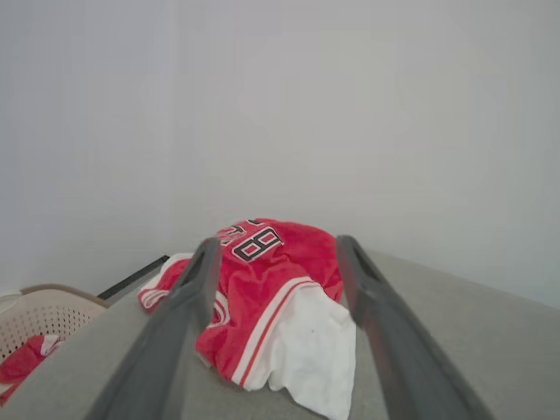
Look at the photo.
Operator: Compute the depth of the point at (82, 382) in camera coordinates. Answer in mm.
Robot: 250
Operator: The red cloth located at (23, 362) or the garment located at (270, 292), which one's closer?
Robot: garment
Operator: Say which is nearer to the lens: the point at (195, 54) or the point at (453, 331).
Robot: point at (453, 331)
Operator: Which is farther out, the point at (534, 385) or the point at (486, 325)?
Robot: point at (486, 325)
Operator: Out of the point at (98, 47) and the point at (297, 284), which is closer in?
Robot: point at (297, 284)
